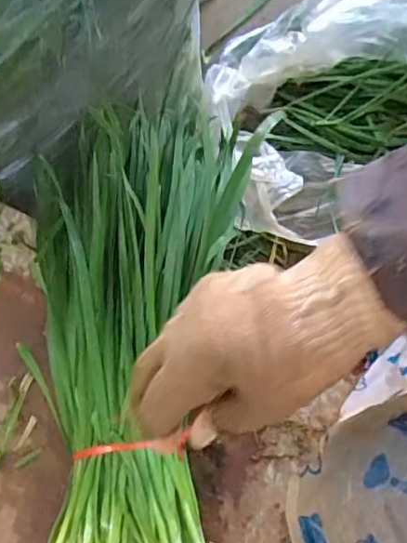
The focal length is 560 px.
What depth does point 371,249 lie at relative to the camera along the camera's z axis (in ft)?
0.845

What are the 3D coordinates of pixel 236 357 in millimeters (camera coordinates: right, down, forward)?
(16, 41, 268)

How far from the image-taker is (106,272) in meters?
0.430

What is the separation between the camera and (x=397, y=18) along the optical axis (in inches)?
30.70

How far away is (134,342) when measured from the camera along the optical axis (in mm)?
401

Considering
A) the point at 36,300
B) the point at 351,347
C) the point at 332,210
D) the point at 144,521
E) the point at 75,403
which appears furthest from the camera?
the point at 332,210

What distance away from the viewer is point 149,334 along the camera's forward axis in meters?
0.394

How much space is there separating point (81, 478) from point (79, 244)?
0.187 metres

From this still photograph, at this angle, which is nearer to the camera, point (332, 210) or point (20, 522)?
point (20, 522)

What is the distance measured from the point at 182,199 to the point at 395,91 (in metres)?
0.474

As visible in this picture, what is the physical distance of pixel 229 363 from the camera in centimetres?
26.8

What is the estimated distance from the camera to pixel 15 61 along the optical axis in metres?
0.406

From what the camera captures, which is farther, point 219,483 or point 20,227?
point 20,227

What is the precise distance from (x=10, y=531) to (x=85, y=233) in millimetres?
250

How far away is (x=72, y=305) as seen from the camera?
0.450 metres

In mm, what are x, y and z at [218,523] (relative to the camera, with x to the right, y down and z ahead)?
(12, 198, 438)

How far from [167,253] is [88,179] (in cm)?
11.2

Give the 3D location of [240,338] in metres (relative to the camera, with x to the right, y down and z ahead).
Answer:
(0.018, 0.032, 0.269)

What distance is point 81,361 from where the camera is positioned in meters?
0.427

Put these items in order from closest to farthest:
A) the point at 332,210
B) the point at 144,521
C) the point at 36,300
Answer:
the point at 144,521 → the point at 36,300 → the point at 332,210

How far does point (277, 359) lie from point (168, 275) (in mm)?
173

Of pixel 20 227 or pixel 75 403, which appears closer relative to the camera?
pixel 75 403
